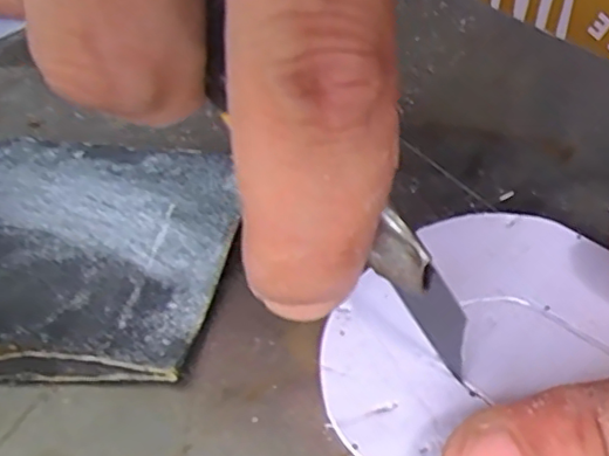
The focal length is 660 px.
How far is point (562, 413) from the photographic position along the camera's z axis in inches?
3.54

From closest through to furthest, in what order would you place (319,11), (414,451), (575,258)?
(319,11), (414,451), (575,258)

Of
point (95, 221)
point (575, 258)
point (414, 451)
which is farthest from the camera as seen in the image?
point (95, 221)

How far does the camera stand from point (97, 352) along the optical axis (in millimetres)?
126

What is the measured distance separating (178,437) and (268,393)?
0.052 feet

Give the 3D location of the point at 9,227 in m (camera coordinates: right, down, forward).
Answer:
(-0.060, 0.000, 0.150)

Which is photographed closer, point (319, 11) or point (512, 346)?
point (319, 11)

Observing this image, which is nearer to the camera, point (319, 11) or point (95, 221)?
point (319, 11)

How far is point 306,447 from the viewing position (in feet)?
0.36

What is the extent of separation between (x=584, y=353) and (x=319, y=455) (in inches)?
1.92

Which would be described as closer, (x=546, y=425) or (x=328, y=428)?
(x=546, y=425)

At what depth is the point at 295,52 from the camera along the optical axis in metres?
0.08

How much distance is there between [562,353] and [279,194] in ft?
0.20

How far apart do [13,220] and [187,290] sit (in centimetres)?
4.4

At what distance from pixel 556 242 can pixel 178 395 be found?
3.05 inches

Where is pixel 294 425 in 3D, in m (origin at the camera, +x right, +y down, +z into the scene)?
(-0.001, 0.033, 0.114)

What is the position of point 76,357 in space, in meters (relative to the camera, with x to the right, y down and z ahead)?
(-0.039, 0.023, 0.127)

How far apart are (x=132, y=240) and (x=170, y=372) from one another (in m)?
0.04

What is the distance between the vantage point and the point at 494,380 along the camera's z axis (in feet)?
0.36

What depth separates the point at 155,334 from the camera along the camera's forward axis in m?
0.13

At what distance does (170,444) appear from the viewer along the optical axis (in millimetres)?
115

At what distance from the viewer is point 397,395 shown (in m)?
0.11

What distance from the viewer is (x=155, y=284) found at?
136 millimetres
